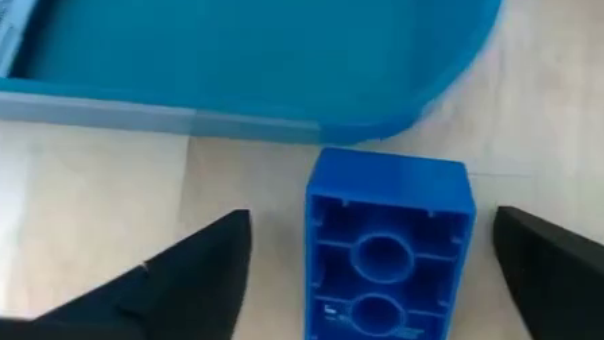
claw alignment to the teal box at column 233, row 7: left: 38 millimeters / up: 50 millimeters
gripper advance needed to reach the teal box at column 233, row 7: 37 millimeters
